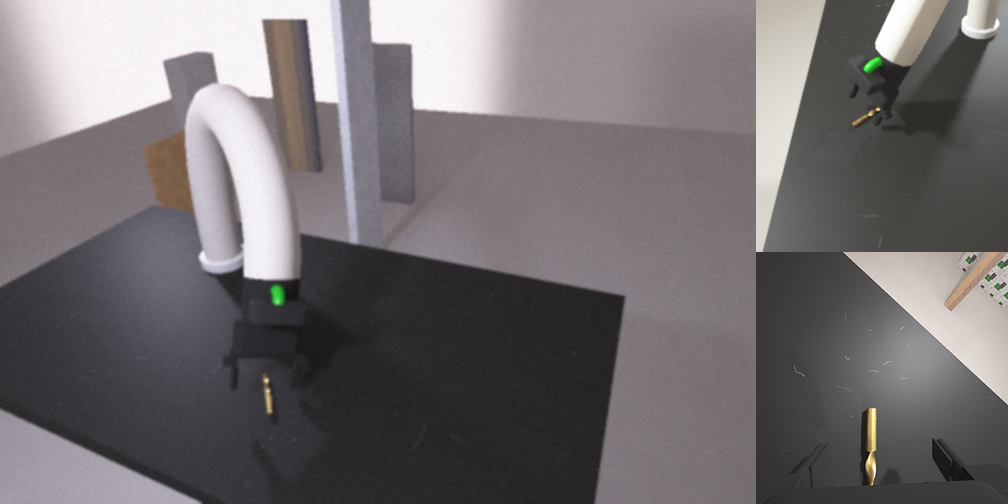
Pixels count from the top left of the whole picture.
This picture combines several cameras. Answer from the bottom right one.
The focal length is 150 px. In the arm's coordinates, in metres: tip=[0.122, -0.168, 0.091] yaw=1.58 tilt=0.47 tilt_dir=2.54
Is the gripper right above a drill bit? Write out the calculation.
Drill bit: pixel (871, 444)
Where the gripper would land: (876, 447)
Error right in the image: about -0.005 m
Error up in the image: about 0.003 m
Image right, in the arm's axes = (cos(yaw), sin(yaw)) = (cos(1.58), sin(1.58)) = (-0.009, 1.000)
Image up, in the arm's axes = (-sin(yaw), cos(yaw)) = (-1.000, -0.009)
Move = error right * image right + error up * image up = -0.005 * (-0.009, 1.000) + 0.003 * (-1.000, -0.009) = (-0.003, -0.005) m
Target = tip + move = (0.122, -0.168) + (-0.003, -0.005) = (0.119, -0.173) m
Length of the move = sqrt((-0.003)^2 + (-0.005)^2) = 0.006 m
Lined up (within 0.02 m)? 0.006 < 0.02, so yes
